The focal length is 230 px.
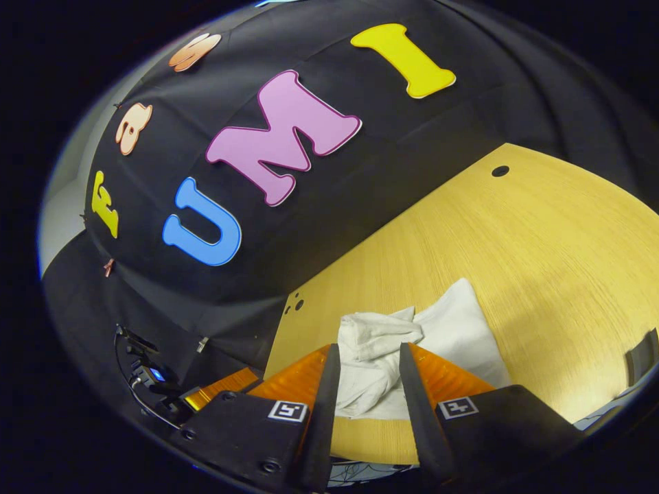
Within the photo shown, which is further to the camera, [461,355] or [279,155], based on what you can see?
[279,155]

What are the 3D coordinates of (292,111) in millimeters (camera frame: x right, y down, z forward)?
(-109, -383, 452)

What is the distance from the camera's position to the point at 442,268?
0.414 metres

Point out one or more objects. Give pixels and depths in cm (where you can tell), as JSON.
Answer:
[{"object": "table", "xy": [542, 254], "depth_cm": 23.2}, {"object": "trousers", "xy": [377, 339]}, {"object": "dark bracket", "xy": [642, 353]}]

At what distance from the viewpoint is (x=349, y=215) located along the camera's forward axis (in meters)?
0.675

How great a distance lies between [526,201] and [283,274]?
33.57 inches

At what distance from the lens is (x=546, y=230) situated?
0.807 ft

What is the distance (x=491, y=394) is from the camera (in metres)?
0.052

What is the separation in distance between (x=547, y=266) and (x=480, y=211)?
0.816 ft

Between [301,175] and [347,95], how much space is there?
279mm

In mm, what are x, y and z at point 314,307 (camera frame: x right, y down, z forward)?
(-58, 246, 765)

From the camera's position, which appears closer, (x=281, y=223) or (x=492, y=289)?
(x=492, y=289)

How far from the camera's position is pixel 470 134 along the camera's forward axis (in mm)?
453

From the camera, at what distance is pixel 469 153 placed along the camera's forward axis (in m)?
0.499

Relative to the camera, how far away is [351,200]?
0.639 meters

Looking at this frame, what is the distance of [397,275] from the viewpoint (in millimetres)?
521

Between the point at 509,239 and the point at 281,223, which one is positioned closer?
the point at 509,239

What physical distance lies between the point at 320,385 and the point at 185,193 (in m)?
0.759
